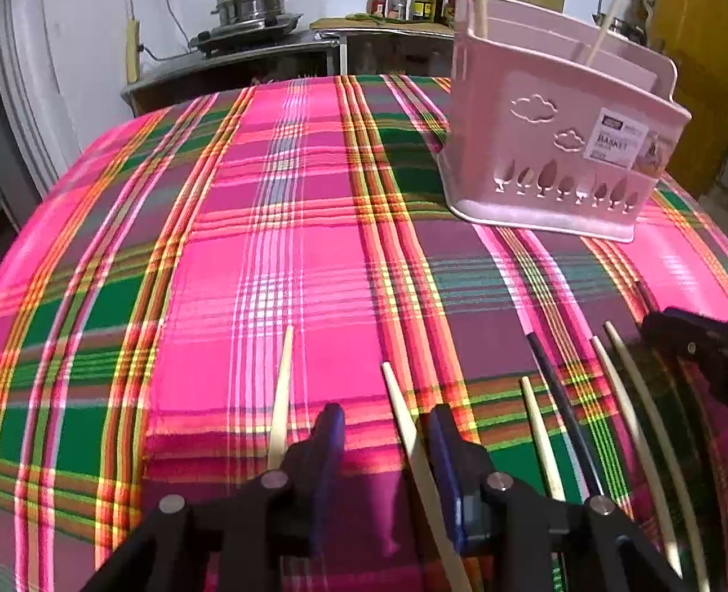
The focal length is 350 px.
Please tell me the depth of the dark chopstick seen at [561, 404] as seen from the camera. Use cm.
12.3 cm
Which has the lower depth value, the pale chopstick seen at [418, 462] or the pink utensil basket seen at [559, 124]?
The pale chopstick
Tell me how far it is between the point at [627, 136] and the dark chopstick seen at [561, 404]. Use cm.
15.5 cm
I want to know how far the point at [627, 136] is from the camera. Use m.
0.139 m
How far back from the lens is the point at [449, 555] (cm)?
9.0 cm
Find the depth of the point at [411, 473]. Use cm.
11.0 cm
